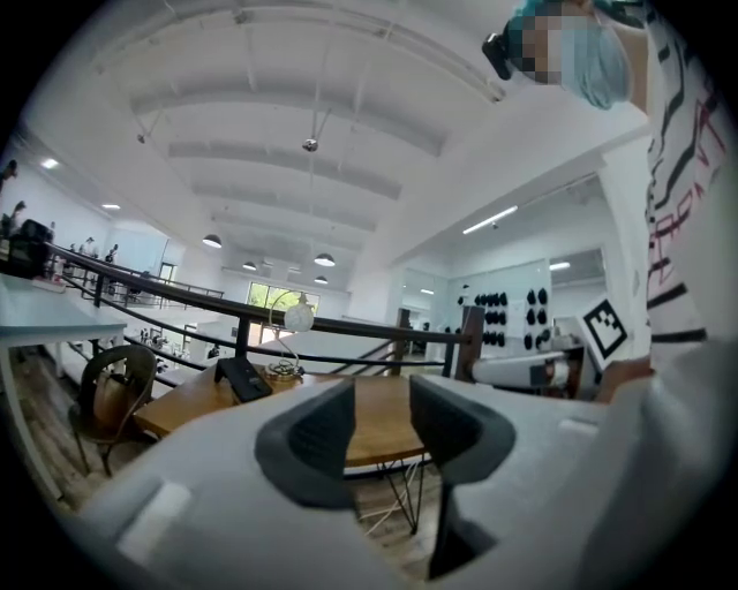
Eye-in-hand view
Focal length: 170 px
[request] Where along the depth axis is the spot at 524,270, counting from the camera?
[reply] 2.73 metres
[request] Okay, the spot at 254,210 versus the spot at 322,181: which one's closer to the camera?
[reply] the spot at 322,181
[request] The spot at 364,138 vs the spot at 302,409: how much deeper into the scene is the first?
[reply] 2.28 metres
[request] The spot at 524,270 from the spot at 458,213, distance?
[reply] 2.14 metres
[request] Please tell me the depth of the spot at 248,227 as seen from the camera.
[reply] 4.81 metres
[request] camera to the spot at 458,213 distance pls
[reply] 1.82 metres
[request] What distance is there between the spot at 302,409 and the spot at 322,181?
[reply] 4.38 metres
